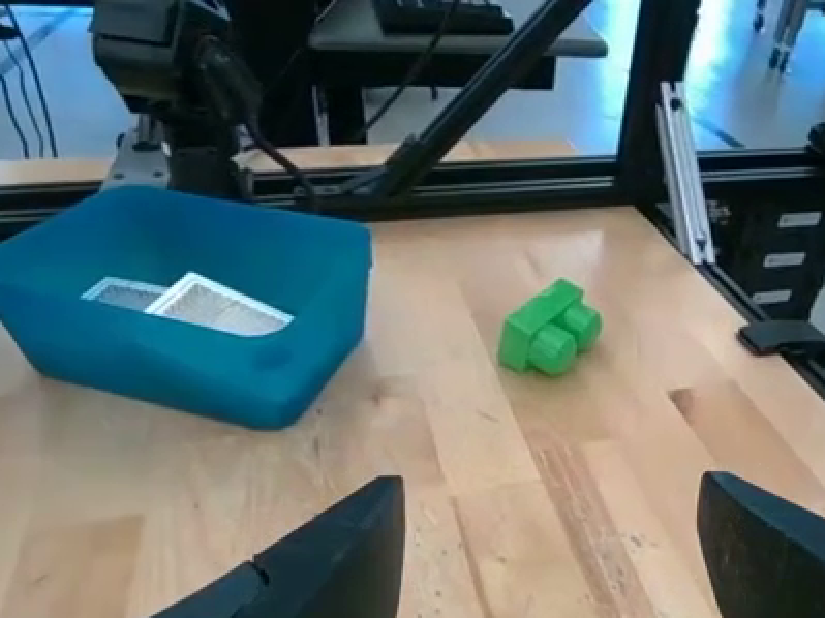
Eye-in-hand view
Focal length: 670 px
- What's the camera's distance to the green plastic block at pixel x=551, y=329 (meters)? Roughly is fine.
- About 0.39 m.
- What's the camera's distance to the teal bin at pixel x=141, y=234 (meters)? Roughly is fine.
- About 0.43 m.
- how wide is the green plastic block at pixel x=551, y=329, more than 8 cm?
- No.
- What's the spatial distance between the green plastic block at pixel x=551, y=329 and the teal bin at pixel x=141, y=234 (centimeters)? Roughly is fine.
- About 27 cm.
